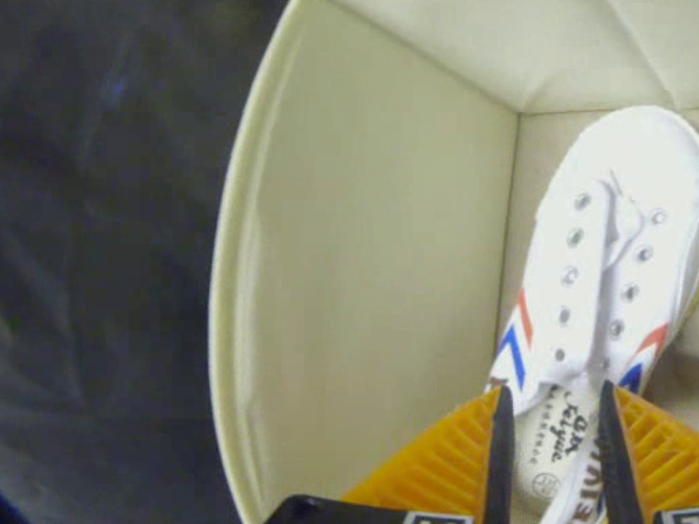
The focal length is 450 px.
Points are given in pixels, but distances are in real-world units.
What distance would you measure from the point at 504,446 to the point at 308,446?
82 mm

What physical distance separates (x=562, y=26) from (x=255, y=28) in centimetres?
49.3

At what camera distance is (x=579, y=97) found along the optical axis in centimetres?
17.9

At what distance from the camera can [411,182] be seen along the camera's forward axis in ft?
0.606

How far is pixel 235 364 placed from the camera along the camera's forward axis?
14.4 centimetres

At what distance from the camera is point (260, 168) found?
142 millimetres

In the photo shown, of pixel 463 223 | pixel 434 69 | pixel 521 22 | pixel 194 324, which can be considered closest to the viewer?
pixel 521 22

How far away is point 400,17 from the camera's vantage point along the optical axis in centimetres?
14.3

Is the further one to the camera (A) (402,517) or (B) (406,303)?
(B) (406,303)

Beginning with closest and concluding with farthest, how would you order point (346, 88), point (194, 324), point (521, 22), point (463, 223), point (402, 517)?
point (402, 517)
point (521, 22)
point (346, 88)
point (463, 223)
point (194, 324)

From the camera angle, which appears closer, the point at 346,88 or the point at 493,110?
the point at 346,88

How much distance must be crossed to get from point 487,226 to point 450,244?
0.031 meters

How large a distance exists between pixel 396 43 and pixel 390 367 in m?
0.152

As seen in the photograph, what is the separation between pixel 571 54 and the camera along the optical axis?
0.462ft

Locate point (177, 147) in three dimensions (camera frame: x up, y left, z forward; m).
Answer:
(0.148, 0.231, 0.520)

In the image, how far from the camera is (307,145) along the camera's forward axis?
0.498ft

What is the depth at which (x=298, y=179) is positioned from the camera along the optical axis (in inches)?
5.98

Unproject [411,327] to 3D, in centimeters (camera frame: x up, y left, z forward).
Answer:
(-3.2, -2.6, 19.3)

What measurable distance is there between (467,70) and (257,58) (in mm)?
432

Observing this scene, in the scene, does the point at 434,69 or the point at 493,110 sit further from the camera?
the point at 493,110

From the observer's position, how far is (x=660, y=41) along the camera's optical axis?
0.110m

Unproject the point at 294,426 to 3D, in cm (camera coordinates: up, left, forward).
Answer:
(-6.7, 2.5, 15.6)

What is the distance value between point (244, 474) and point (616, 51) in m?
0.224
